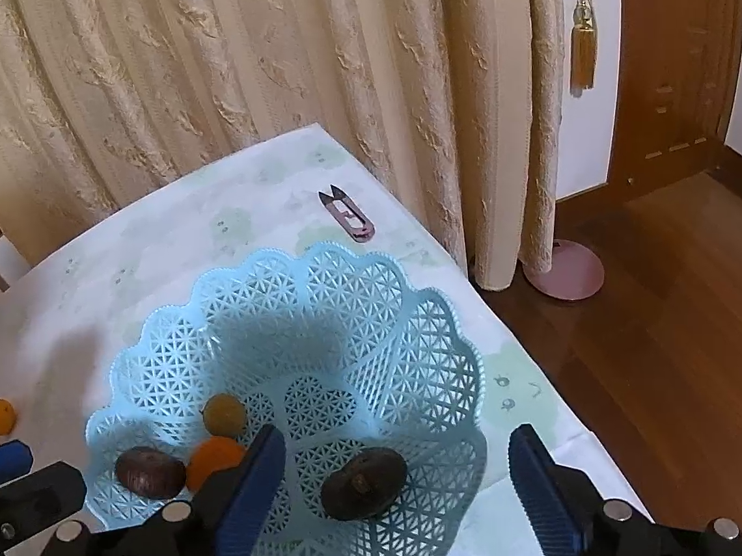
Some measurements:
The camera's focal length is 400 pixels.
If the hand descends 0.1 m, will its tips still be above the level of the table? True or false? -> false
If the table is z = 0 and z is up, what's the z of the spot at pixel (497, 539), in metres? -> 0.000 m
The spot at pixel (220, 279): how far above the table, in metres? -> 0.050 m
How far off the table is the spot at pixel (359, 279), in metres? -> 0.042 m
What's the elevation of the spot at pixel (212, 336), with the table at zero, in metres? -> 0.026 m
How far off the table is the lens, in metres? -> 0.195 m
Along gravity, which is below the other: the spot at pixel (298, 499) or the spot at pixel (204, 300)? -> the spot at pixel (298, 499)
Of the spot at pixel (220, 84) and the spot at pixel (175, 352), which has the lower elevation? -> the spot at pixel (175, 352)
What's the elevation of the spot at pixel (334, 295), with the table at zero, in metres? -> 0.032 m
